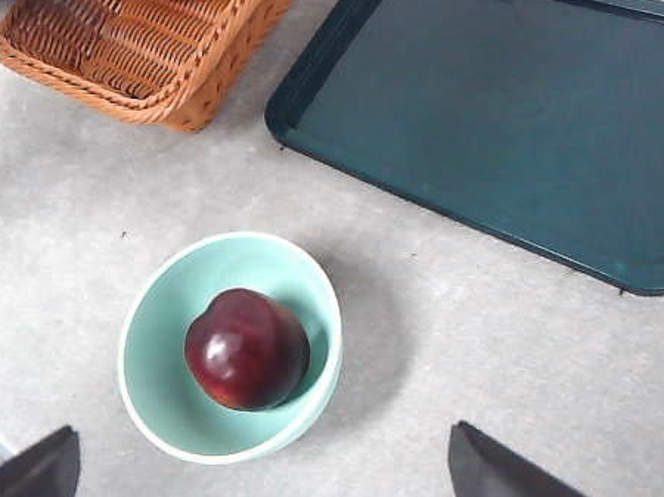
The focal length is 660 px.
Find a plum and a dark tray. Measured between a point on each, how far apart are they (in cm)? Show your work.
Plum: pixel (248, 348), depth ≈ 32.2 cm
Dark tray: pixel (518, 111), depth ≈ 38.1 cm
Difference across the image ≈ 20.0 cm
Depth difference = 38.1 − 32.2 = 5.9 cm
Distance = √(difference across the image² + depth difference²) = √(20.0² + 5.9²) = 20.9 cm
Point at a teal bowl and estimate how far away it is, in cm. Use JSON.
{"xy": [151, 406], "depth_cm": 34.3}
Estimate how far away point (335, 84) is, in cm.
43.6
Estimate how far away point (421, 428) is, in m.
0.34
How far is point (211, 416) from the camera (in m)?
0.36
